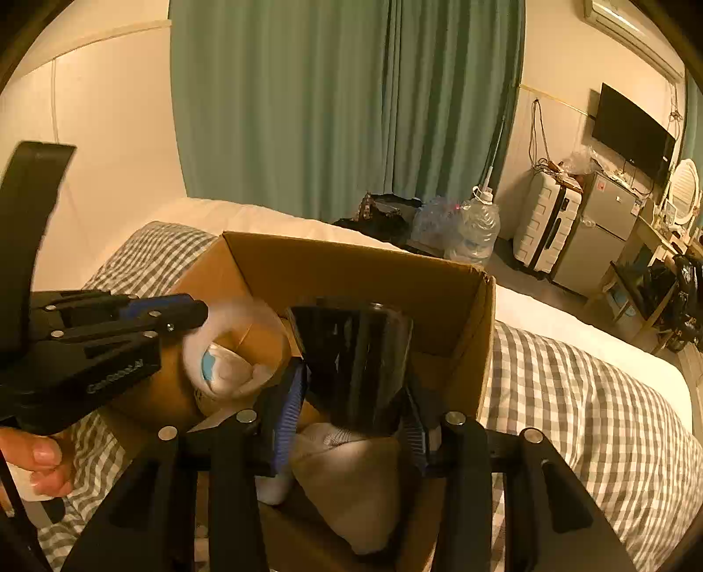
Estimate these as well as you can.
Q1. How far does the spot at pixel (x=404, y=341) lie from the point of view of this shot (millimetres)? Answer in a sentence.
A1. The estimated depth of the spot at pixel (x=404, y=341) from the camera is 88 mm.

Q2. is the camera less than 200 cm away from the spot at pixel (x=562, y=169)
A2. Yes

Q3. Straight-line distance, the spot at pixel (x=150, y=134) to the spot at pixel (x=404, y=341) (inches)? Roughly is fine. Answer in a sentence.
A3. A straight line from the spot at pixel (x=150, y=134) to the spot at pixel (x=404, y=341) would be 30 in long.

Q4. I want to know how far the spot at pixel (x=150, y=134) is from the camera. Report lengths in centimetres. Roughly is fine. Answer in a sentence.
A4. The depth of the spot at pixel (x=150, y=134) is 45 cm.

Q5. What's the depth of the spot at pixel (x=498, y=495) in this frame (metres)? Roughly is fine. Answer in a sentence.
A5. From where the picture was taken, the spot at pixel (x=498, y=495) is about 0.14 m away.

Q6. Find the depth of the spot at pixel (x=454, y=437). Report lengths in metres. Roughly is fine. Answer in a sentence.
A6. From the lens, the spot at pixel (x=454, y=437) is about 0.07 m away.

